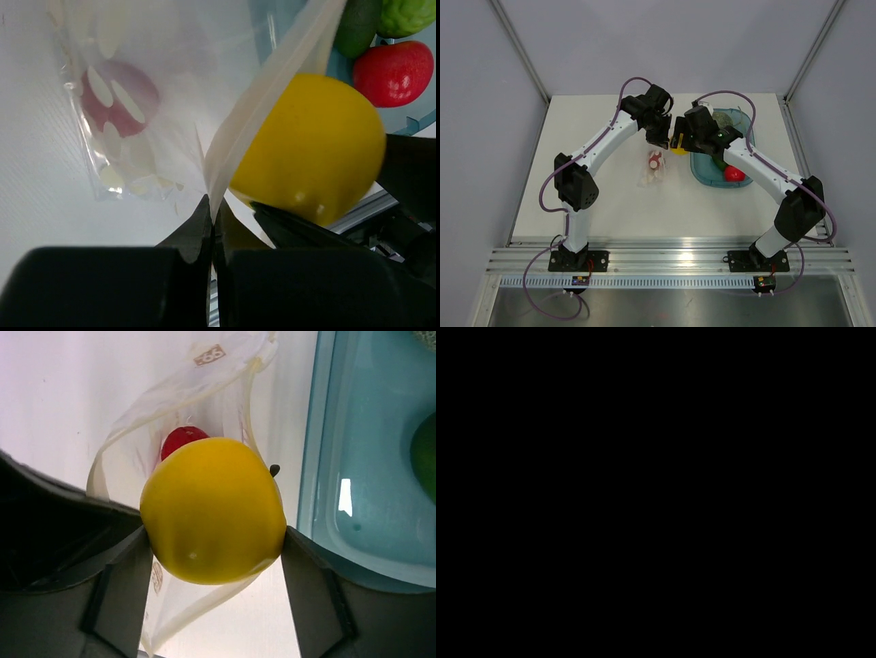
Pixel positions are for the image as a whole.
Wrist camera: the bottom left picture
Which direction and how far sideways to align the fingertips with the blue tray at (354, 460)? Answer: Right: 14.7 cm.
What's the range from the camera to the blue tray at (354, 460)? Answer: 28.6 cm.
